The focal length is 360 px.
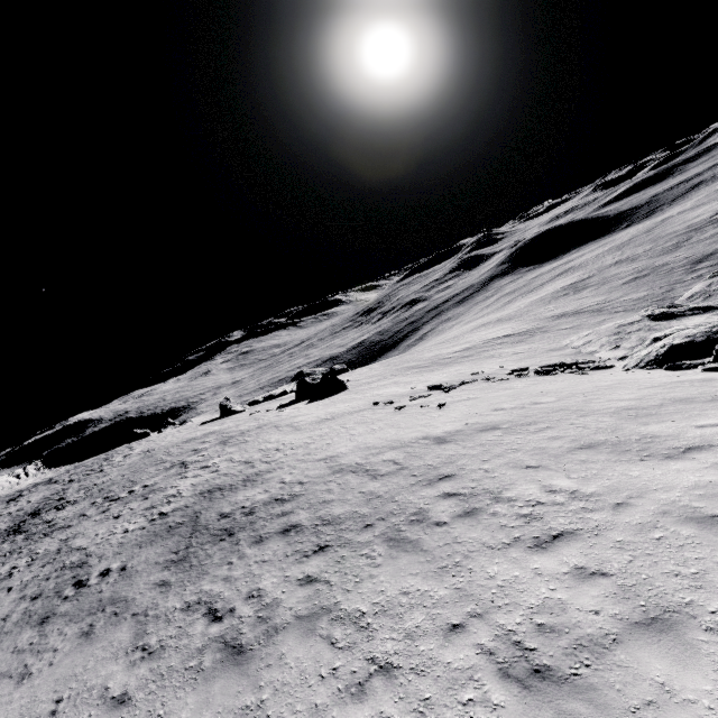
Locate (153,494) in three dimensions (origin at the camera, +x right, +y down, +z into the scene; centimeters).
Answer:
(-1202, 789, 2095)

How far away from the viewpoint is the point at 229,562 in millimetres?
10711

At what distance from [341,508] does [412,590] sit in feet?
14.8

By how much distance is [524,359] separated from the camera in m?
32.3

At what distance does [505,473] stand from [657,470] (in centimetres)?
331

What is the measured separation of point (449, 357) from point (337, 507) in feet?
118

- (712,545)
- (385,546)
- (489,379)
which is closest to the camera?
(712,545)

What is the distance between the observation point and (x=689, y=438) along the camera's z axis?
8.80 m

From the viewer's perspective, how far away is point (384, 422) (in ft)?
64.1

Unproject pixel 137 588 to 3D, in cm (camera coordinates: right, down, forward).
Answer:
(-702, 727, 1138)

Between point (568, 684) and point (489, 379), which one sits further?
point (489, 379)

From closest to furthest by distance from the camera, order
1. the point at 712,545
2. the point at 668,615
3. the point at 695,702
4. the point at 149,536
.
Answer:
the point at 695,702
the point at 668,615
the point at 712,545
the point at 149,536

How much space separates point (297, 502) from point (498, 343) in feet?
124

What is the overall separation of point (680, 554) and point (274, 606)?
25.5ft

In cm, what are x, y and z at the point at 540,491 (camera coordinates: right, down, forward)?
(431, 316, 854)

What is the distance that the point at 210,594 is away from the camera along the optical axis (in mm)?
9531

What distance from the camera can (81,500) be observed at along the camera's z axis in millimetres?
27234

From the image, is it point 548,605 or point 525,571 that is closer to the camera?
point 548,605

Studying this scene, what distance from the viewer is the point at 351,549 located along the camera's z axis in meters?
8.99

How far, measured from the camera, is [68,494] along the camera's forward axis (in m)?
31.7

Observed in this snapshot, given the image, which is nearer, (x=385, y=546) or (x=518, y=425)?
(x=385, y=546)

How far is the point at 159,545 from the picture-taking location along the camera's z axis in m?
13.9

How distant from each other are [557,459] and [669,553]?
13.7 feet
